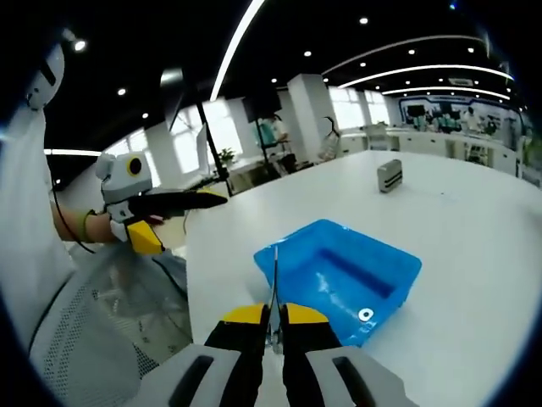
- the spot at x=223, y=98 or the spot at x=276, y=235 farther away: the spot at x=223, y=98
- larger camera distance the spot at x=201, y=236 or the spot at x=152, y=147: the spot at x=152, y=147
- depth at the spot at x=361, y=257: 20 cm
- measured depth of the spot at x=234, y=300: 23 cm
